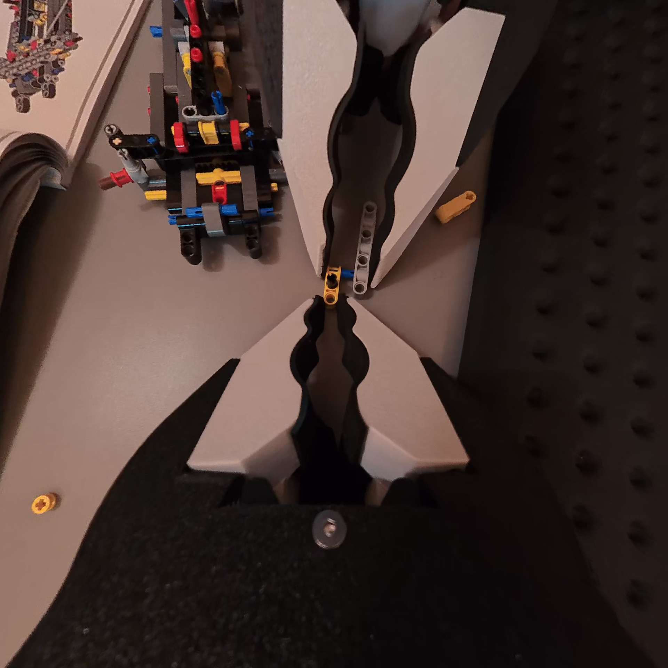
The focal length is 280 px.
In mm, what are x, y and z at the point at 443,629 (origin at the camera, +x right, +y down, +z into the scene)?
(15, 42, 39)

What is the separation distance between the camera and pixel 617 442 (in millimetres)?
120

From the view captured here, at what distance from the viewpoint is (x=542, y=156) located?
150 mm

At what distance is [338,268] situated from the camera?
6.15 inches

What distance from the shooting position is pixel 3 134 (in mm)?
139

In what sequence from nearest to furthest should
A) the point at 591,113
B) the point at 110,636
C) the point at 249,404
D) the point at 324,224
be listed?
the point at 110,636
the point at 249,404
the point at 324,224
the point at 591,113

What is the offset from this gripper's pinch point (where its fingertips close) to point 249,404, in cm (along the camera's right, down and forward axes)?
(-2.4, 3.4, -7.3)

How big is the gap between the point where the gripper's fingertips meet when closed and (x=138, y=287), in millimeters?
107

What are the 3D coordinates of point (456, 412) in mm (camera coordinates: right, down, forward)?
(34, 22, 77)

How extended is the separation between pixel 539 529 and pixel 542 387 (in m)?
0.091

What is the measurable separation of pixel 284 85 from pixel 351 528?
0.436 feet

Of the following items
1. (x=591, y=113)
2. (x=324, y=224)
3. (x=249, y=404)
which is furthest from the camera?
(x=591, y=113)

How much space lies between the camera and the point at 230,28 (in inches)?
6.66

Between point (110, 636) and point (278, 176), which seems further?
point (278, 176)

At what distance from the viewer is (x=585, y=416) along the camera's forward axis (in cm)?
12.3

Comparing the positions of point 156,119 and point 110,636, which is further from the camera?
point 156,119

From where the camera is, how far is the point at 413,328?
151 mm

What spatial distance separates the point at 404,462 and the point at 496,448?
0.076ft

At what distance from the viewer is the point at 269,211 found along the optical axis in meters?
0.157

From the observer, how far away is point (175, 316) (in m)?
0.151

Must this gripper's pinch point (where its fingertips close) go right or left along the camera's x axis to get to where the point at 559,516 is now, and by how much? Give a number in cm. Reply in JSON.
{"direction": "right", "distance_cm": 4.4}

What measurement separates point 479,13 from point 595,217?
0.369 ft

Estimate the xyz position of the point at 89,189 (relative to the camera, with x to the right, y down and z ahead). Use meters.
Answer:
(-0.144, -0.085, 0.165)

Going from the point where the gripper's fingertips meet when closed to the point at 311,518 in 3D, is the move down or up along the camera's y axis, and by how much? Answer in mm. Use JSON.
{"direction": "down", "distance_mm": 48}

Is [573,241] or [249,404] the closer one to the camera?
[249,404]

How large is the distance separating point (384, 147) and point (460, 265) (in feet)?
0.290

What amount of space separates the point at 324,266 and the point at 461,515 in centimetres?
11.9
